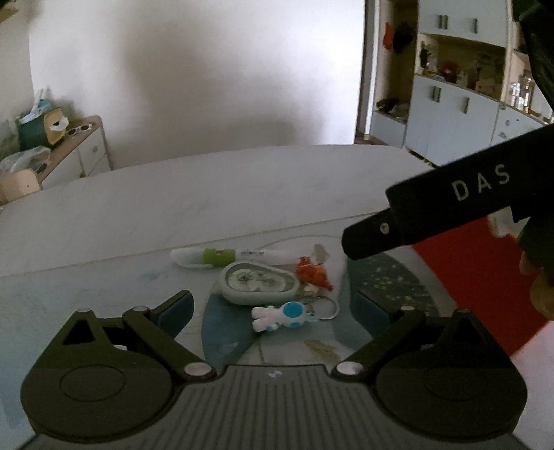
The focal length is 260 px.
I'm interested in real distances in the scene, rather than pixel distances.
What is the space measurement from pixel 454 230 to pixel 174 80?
1.109 m

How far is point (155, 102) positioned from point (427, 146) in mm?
2202

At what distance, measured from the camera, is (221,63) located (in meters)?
0.919

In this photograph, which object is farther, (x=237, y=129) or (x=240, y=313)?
(x=237, y=129)

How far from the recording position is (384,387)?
49 mm

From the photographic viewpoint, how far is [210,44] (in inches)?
33.56

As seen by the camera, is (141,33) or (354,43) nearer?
(141,33)

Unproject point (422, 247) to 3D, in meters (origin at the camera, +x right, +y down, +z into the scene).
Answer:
(0.189, 0.025, 0.290)

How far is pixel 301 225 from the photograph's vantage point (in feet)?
1.152

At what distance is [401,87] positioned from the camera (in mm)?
2269

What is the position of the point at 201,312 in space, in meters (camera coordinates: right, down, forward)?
(-0.072, 0.082, 0.235)

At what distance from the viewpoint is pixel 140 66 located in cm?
80.5

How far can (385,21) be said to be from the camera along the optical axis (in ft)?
6.312

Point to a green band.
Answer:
(219,257)

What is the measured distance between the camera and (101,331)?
70mm

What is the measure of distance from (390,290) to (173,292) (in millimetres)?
235

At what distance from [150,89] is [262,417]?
117.6 centimetres

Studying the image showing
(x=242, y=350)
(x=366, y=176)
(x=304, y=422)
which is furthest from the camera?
(x=366, y=176)
